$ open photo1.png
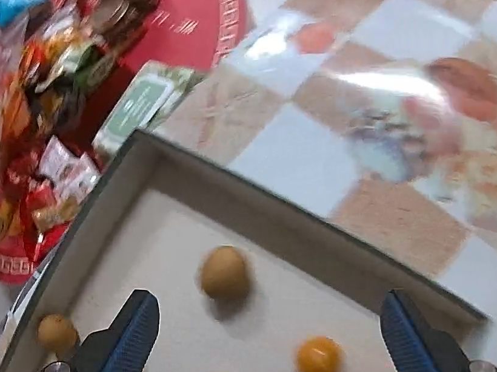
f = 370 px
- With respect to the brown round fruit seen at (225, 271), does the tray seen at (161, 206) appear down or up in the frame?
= up
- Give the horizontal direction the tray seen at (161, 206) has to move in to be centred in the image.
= right
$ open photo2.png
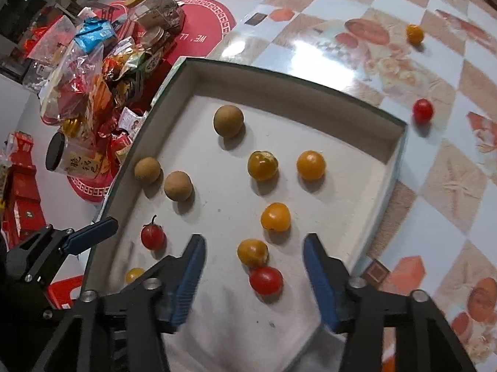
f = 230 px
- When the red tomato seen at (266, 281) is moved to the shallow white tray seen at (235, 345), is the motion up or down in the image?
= down
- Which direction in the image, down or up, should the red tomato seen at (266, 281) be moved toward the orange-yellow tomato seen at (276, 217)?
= up
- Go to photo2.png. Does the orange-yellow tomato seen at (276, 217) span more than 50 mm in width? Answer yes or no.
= No.
